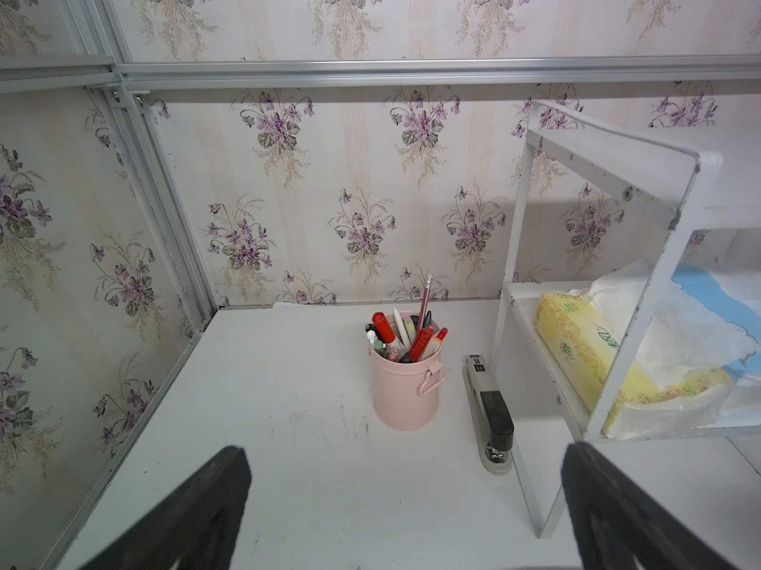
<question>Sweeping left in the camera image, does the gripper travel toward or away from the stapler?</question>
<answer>Away from.</answer>
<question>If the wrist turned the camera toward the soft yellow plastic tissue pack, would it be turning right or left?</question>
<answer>Right.</answer>
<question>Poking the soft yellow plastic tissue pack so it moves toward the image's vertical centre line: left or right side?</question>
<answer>Right.</answer>
